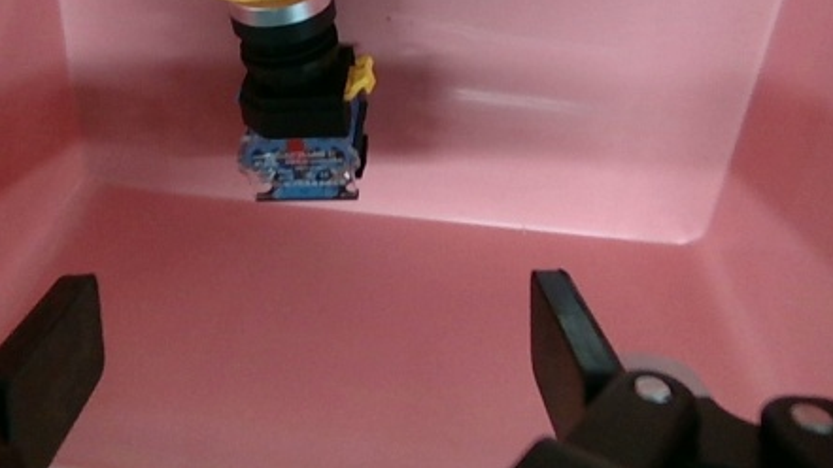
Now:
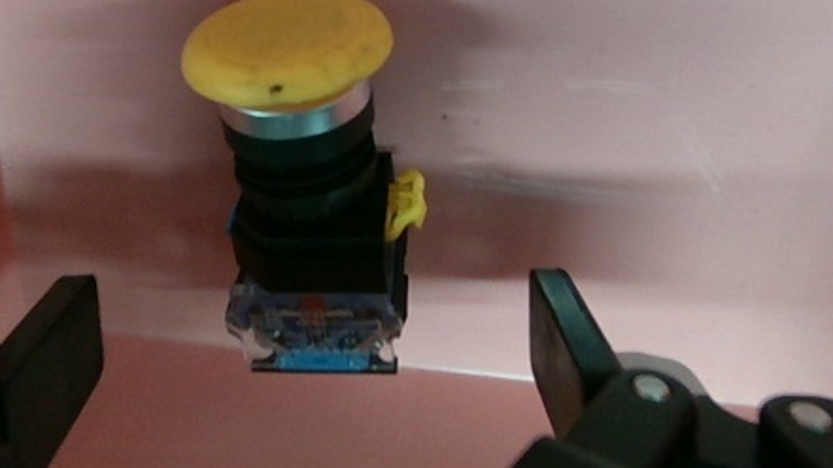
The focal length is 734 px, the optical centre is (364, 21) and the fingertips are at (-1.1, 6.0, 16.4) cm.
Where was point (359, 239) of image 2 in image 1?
[326, 98]
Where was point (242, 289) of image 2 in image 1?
[248, 138]
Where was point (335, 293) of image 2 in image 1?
[311, 137]
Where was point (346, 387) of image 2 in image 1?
[324, 215]
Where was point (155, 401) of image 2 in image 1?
[187, 233]
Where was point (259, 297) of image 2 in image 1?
[260, 143]
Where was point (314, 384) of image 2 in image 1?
[301, 212]
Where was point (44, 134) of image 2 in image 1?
[101, 40]
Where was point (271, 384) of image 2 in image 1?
[271, 215]
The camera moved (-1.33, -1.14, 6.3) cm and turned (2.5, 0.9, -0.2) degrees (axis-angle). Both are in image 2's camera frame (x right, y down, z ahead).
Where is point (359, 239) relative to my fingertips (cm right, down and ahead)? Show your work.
Match in image 1: (326, 98)
Lens distortion: small
Corrected for the turn = (326, 98) rotated by (-2.5, -0.9, 0.2) degrees = (314, 130)
Disparity in y = 130 − 239 = -109 px
Pixels from centre = 130 − 21 = 109 px
Depth = (focal length × move down − pixels from centre × move ahead) / disparity = (734 × (-1.14) − 109 × 6.3) / (-109) = (-836.76 − 686.7) / (-109) = -1523.46 / (-109) = 14.0 cm
Right of the camera = (x − centre x) × depth / focal length = (359 − 364) × 14.0 / 734 = -0.1 cm
Down from the camera = (y − centre y) × depth / focal length = (239 − 21) × 14.0 / 734 = 4.2 cm
Offset = (right, down, depth) − fingertips = (-0.1, 4.2, 14.0) − (-1.1, 6.0, 16.4) = (1.0, -1.8, -2.4) cm
Between the fingers? no
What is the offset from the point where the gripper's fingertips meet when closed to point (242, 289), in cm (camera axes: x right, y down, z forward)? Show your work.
Match in image 1: (248, 138)
Lens distortion: small
Corrected for the turn = (248, 138) rotated by (-2.5, -0.9, 0.2) degrees = (235, 171)
Disparity in y = 171 − 289 = -118 px
Pixels from centre = 171 − 21 = 150 px
Depth = (focal length × move down − pixels from centre × move ahead) / disparity = (734 × (-1.14) − 150 × 6.3) / (-118) = (-836.76 − 945) / (-118) = -1781.76 / (-118) = 15.1 cm
Right of the camera = (x − centre x) × depth / focal length = (242 − 364) × 15.1 / 734 = -2.5 cm
Down from the camera = (y − centre y) × depth / focal length = (289 − 21) × 15.1 / 734 = 5.5 cm
Offset = (right, down, depth) − fingertips = (-2.5, 5.5, 15.1) − (-1.1, 6.0, 16.4) = (-1.4, -0.5, -1.3) cm
Between the fingers? yes
